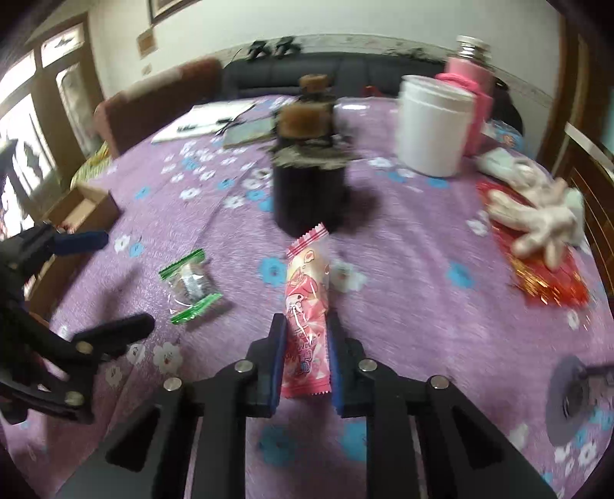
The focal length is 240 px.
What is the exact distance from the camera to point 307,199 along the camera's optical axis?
0.158m

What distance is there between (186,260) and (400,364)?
0.531ft

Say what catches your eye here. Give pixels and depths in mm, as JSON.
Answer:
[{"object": "big purple table", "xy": [422, 307], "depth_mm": 138}, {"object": "pink snack pack", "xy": [307, 291], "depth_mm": 126}, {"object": "black jar", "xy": [307, 199], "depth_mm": 158}]

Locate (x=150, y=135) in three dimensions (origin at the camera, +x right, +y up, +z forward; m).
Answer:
(-0.934, 0.737, 1.047)

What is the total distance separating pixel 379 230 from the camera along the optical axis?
0.582 ft

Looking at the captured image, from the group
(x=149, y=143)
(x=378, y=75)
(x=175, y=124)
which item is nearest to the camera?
(x=149, y=143)

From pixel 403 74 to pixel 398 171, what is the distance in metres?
1.114

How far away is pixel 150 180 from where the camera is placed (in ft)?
0.904

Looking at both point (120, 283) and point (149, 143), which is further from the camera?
point (149, 143)

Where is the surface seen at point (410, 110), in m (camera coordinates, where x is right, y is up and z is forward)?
(0.109, 0.154, 0.192)

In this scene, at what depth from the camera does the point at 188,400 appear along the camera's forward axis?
0.063m

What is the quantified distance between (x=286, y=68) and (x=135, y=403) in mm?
1483

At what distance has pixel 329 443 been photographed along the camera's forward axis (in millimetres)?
95

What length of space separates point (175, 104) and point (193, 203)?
1449 mm

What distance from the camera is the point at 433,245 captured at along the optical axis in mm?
153

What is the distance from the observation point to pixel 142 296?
6.23 inches

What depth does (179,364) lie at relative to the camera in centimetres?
12.6

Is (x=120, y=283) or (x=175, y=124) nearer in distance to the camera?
(x=120, y=283)
